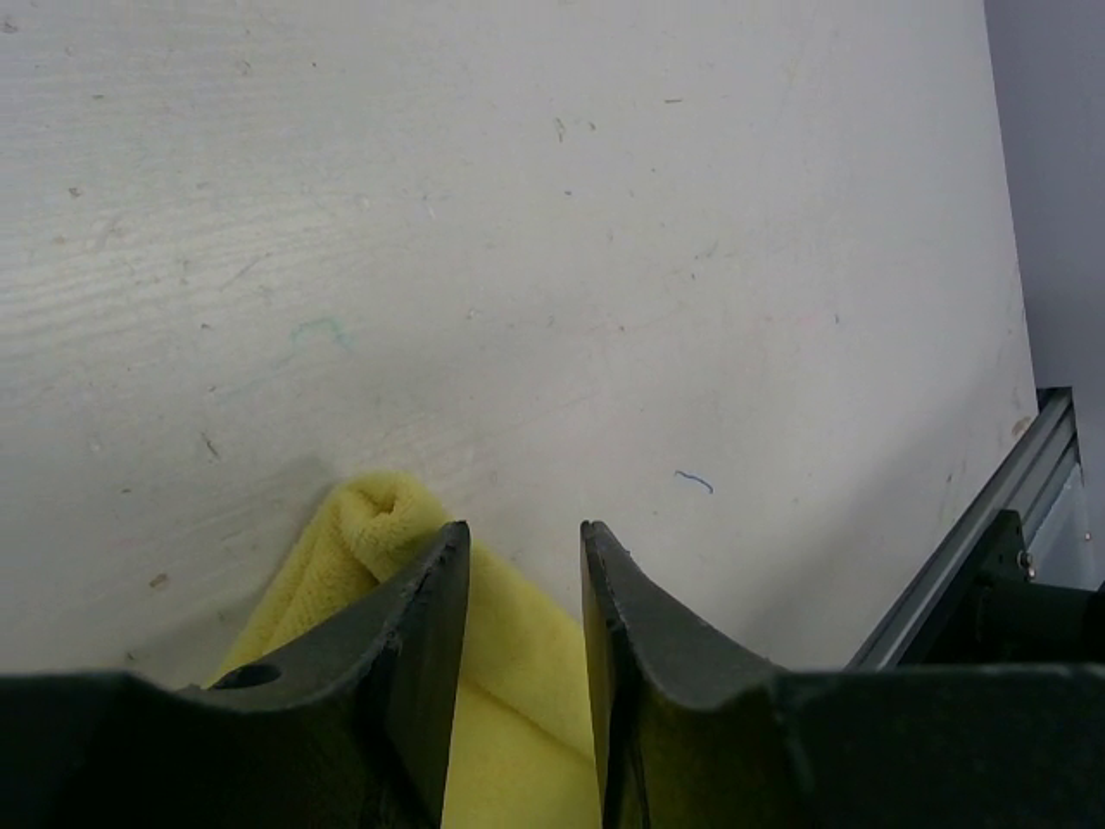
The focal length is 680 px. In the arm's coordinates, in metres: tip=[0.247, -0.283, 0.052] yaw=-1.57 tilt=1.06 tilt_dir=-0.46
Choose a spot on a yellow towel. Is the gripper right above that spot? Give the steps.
Yellow towel: at (520, 755)
Spot straight below the gripper: (429, 516)
Gap right in the picture ≈ 0.024 m
Gap up in the picture ≈ -0.066 m
Picture right, in the arm's axes = (cos(yaw), sin(yaw)) = (cos(-1.57), sin(-1.57)) = (0.001, -1.000)
Picture up, in the arm's axes = (-sin(yaw), cos(yaw)) = (1.000, 0.001)
Move = gap right · picture right + gap up · picture up = 0.024 · (0.001, -1.000) + (-0.066) · (1.000, 0.001) = (-0.066, -0.024) m
New position = tip + move = (0.247, -0.283) + (-0.066, -0.024) = (0.181, -0.307) m
Distance to move = √((-0.066)² + (-0.024)²) = 0.070 m
Lined up (within 0.02 m)? 0.070 ≥ 0.02, so no
